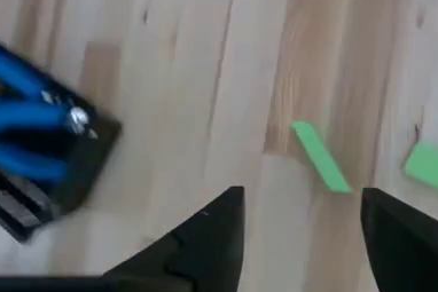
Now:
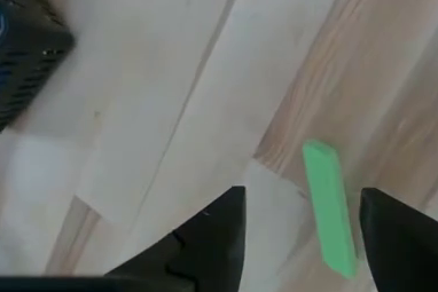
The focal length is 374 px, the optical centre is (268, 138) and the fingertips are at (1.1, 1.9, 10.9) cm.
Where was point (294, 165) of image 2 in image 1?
[291, 145]
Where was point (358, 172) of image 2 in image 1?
[331, 133]
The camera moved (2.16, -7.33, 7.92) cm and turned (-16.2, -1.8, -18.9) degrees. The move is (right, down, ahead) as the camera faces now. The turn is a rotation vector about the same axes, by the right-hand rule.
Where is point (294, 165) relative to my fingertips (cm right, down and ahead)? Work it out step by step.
Match in image 1: (291, 145)
Lens distortion: small
Without the rotation = (291, 145) rotated by (16.2, 1.8, 18.9) degrees = (318, 48)
Disparity in y = 48 − 165 = -117 px
Pixels from centre = 48 − 138 = -90 px
Depth = (focal length × move down − pixels from centre × move ahead) ÷ disparity = (374 × (-7.33) − (-90) × 7.92) ÷ (-117) = (-2741.42 − (-712.8)) ÷ (-117) = -2028.62 ÷ (-117) = 17.3 cm
Right of the camera = (x − centre x) × depth ÷ focal length = (294 − 268) × 17.3 ÷ 374 = 1.2 cm
Down from the camera = (y − centre y) × depth ÷ focal length = (165 − 138) × 17.3 ÷ 374 = 1.2 cm
Offset = (right, down, depth) − fingertips = (1.2, 1.2, 17.3) − (1.1, 1.9, 10.9) = (0.1, -0.7, 6.4) cm
Would closing now pinch that exact spot? no
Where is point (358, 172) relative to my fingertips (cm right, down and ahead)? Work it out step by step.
Match in image 1: (331, 133)
Lens distortion: small
Without the rotation = (331, 133) rotated by (16.2, 1.8, 18.9) degrees = (362, 50)
Disparity in y = 50 − 172 = -122 px
Pixels from centre = 50 − 138 = -88 px
Depth = (focal length × move down − pixels from centre × move ahead) ÷ disparity = (374 × (-7.33) − (-88) × 7.92) ÷ (-122) = (-2741.42 − (-696.96)) ÷ (-122) = -2044.46 ÷ (-122) = 16.8 cm
Right of the camera = (x − centre x) × depth ÷ focal length = (358 − 268) × 16.8 ÷ 374 = 4.0 cm
Down from the camera = (y − centre y) × depth ÷ focal length = (172 − 138) × 16.8 ÷ 374 = 1.5 cm
Offset = (right, down, depth) − fingertips = (4.0, 1.5, 16.8) − (1.1, 1.9, 10.9) = (2.9, -0.4, 5.9) cm
Would closing now pinch that exact spot? no
